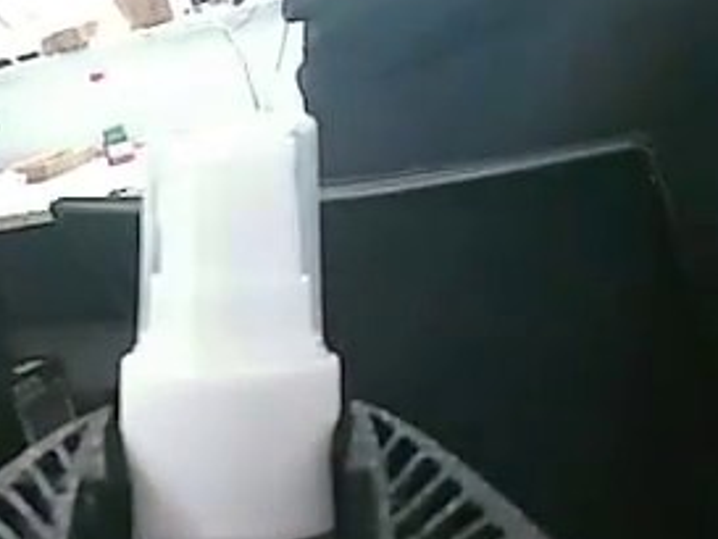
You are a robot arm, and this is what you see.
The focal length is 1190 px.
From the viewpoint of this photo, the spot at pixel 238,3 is 2.52 m away.
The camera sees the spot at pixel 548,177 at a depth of 0.59 m.
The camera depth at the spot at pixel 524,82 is 0.81 m.
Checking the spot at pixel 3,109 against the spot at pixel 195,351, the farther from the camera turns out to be the spot at pixel 3,109.
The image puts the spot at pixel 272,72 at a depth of 2.52 m.
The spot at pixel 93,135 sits 2.78 m from the camera.
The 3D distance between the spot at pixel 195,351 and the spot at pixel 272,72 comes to 2.44 m.
